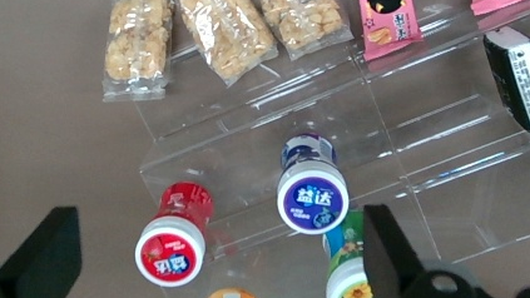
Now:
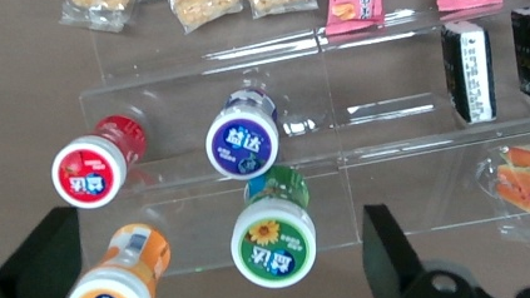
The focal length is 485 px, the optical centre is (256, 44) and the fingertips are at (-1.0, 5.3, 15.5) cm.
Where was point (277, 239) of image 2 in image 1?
out of view
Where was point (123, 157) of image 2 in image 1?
[199, 230]
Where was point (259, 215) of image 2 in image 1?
[350, 280]
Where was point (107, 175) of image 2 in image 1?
[188, 253]
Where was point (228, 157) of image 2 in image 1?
[302, 215]
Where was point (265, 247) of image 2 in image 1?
out of view
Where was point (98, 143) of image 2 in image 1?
[172, 224]
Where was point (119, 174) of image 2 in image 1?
[199, 249]
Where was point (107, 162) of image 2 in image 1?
[185, 241]
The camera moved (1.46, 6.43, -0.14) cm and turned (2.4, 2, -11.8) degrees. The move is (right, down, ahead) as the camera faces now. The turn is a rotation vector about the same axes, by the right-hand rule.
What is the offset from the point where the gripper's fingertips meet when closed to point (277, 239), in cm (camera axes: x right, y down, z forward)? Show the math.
In image 1: out of view, so can't triangulate
Estimated depth ≈ 30.5 cm
Right of the camera ≈ 1.4 cm
Down from the camera ≈ 12.4 cm
From the fingertips = (right, down, depth) − fingertips = (1.4, 12.4, 30.5) − (-1.0, 5.3, 15.5) = (2.4, 7.1, 15.0) cm
Is that point where the fingertips would close? no
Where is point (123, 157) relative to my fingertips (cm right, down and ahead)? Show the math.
In image 1: (199, 230)
Lens distortion: small
Corrected for the turn = (199, 230) rotated by (-2.4, -2, 11.8) degrees = (141, 237)
Parallax in y = 237 − 157 = 80 px
Pixels from centre = 237 − 44 = 193 px
Depth = (focal length × move down − pixels from centre × move ahead) ÷ parallax = (485 × 6.43 − 193 × (-0.14)) ÷ 80 = (3118.55 − (-27.02)) ÷ 80 = 3145.57 ÷ 80 = 39.3 cm
Right of the camera = (x − centre x) × depth ÷ focal length = (123 − 256) × 39.3 ÷ 485 = -10.8 cm
Down from the camera = (y − centre y) × depth ÷ focal length = (157 − 44) × 39.3 ÷ 485 = 9.2 cm
From the fingertips = (right, down, depth) − fingertips = (-10.8, 9.2, 39.3) − (-1.0, 5.3, 15.5) = (-9.8, 3.9, 23.8) cm
Is that point where the fingertips would close? no
